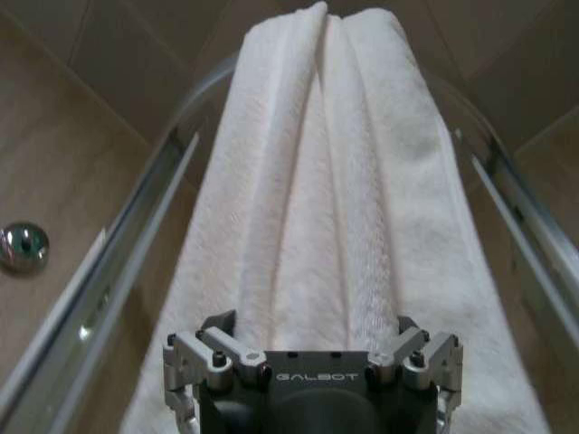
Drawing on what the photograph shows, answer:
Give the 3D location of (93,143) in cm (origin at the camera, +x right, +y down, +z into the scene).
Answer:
(-62.5, -18.3, 92.8)

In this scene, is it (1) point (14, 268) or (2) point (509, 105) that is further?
(2) point (509, 105)

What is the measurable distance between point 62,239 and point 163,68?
47.3 cm

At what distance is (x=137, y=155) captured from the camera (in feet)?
3.379

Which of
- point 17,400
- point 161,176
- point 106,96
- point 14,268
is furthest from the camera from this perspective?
point 106,96

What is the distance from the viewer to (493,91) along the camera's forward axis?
891 millimetres

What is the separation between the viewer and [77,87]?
0.964 meters

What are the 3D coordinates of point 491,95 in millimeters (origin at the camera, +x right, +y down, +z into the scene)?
(612, -287, 898)

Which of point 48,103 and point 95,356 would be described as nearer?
point 95,356

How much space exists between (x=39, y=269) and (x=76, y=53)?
547 mm

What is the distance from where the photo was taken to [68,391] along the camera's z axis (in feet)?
0.907

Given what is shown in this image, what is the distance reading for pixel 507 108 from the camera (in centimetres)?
91.2

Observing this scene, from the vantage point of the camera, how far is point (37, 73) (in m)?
0.884

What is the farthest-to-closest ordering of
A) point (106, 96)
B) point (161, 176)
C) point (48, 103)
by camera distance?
point (106, 96) → point (48, 103) → point (161, 176)

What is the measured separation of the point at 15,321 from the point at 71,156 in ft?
1.264

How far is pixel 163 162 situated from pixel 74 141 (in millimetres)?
534

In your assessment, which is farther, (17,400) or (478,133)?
(478,133)

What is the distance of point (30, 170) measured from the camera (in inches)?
30.22

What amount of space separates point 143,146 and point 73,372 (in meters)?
0.890

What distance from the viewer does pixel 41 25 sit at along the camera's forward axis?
2.955ft

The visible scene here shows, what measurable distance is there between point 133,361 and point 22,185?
0.433 metres

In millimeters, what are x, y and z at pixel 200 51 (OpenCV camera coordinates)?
(-280, -387, 903)

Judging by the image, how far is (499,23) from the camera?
805 millimetres
